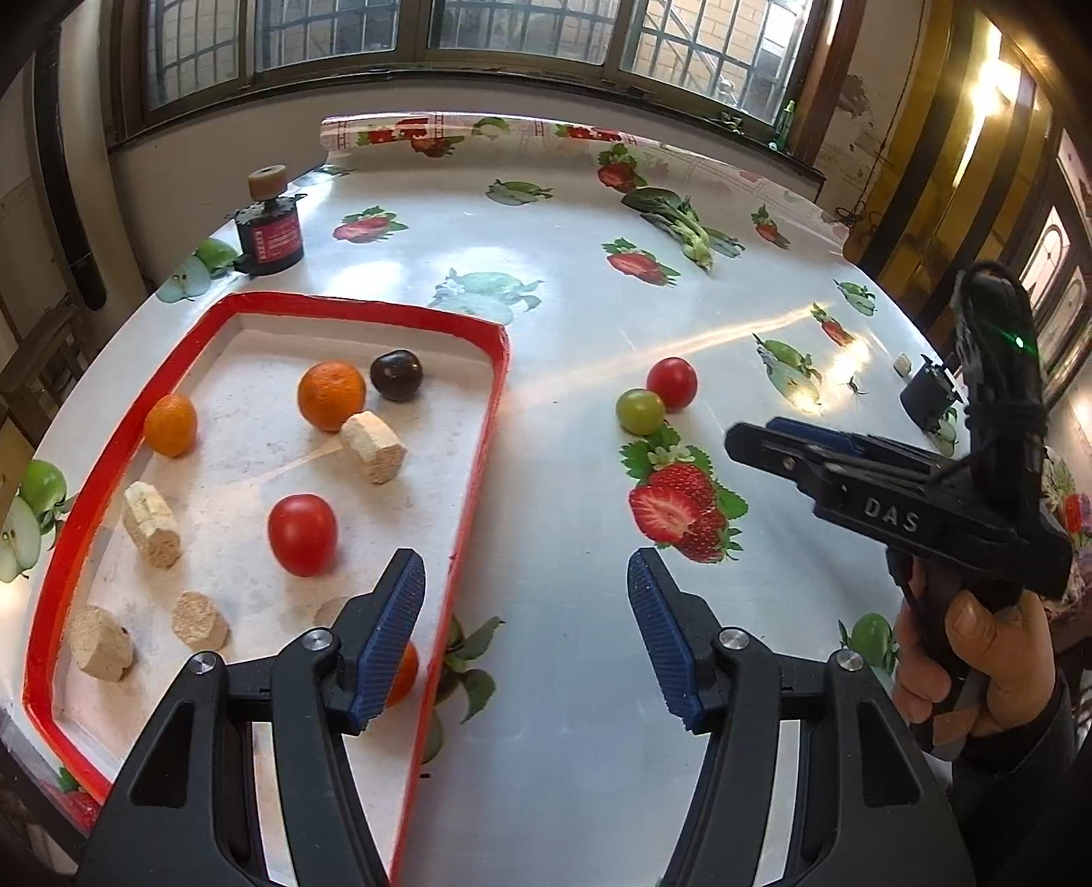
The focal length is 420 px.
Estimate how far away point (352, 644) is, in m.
0.075
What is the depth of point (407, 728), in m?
0.131
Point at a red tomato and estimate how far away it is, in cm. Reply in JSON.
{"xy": [302, 534], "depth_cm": 14.6}
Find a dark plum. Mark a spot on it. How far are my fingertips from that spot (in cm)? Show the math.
Where the fingertips would meet: pixel (524, 557), depth ≈ 13.1 cm
Dark plum: pixel (396, 374), depth ≈ 21.2 cm
Ahead = object depth − fingertip depth = 21.2 − 13.1 = 8.1 cm
Right of the fingertips ≈ -6.7 cm
Down from the fingertips ≈ -7.3 cm
Distance = √(ahead² + right² + down²) = √(8.1² + (-6.7)² + (-7.3)²) = 12.8 cm
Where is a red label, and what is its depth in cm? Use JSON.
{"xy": [268, 233], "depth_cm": 26.6}
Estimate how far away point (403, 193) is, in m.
0.416
